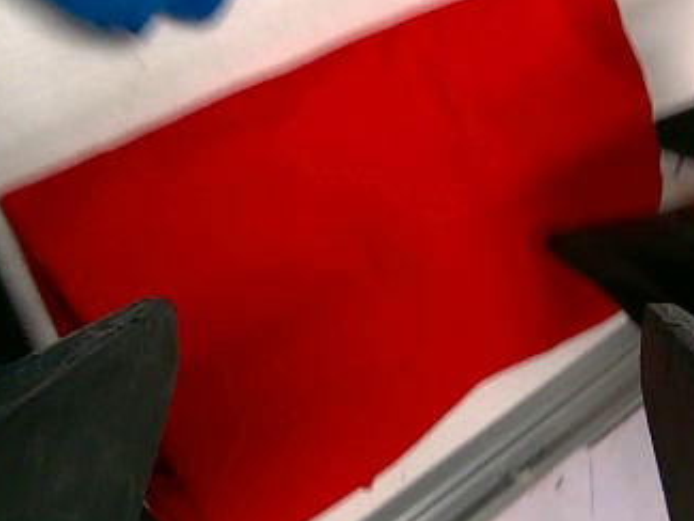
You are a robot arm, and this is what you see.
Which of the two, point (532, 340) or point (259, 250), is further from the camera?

point (532, 340)

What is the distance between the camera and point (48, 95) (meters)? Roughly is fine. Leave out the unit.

0.26

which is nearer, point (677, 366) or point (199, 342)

point (677, 366)

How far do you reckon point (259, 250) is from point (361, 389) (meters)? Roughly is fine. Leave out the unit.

0.07

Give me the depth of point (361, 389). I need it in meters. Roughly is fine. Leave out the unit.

0.33

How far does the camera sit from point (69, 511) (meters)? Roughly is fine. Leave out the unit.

0.11

